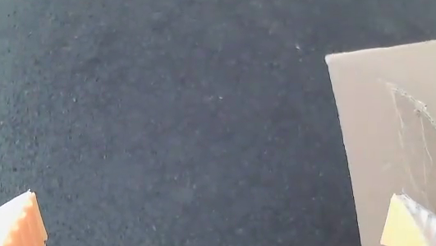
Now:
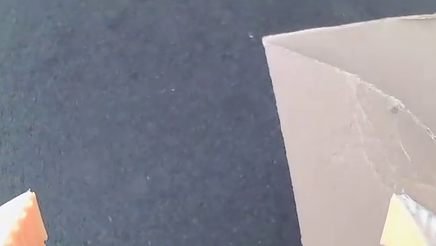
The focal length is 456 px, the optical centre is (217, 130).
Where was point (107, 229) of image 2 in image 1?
[150, 237]
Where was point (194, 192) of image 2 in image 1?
[241, 202]
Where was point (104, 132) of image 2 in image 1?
[149, 138]
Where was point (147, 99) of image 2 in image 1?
[194, 106]
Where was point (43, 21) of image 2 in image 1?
[85, 20]
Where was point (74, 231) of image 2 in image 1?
[115, 238]
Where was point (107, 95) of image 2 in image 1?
[153, 100]
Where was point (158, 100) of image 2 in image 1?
[205, 108]
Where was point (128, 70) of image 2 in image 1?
[175, 75]
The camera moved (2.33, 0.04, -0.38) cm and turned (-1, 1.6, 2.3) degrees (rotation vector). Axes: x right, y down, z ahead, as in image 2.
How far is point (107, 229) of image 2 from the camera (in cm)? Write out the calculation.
In image 1: (150, 237)
Lens distortion: too large to triangulate
Depth ≈ 27.4 cm
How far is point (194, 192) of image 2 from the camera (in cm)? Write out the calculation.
In image 1: (241, 202)
Lens distortion: small
Corrected for the turn = (241, 202) rotated by (1, -1.6, -2.3) degrees = (231, 193)
Shift in x = 231 − 194 = 37 px
Pixels from centre = 231 − 217 = 14 px
Depth = (focal length × move right − pixels from centre × move ahead) / shift = (456 × 2.33 − 14 × (-0.38)) / 37 = (1062.48 − (-5.32)) / 37 = 1067.8 / 37 = 28.9 cm
